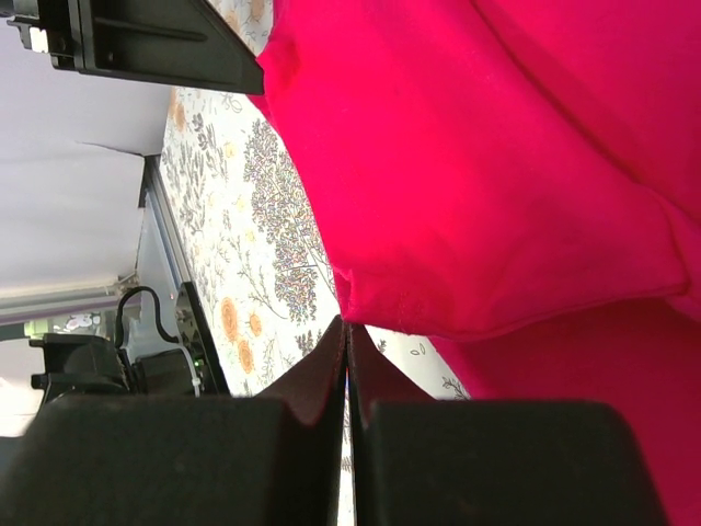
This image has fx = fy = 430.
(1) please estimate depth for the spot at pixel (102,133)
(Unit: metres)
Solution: 0.491 m
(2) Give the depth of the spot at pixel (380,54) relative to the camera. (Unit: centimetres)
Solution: 16.5 cm
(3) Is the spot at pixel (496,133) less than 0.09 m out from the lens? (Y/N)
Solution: N
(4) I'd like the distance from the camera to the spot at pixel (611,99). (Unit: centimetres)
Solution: 11.1 cm
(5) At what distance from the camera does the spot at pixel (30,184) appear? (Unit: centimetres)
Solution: 50.2 cm
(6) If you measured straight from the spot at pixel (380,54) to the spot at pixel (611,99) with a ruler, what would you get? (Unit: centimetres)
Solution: 8.7 cm
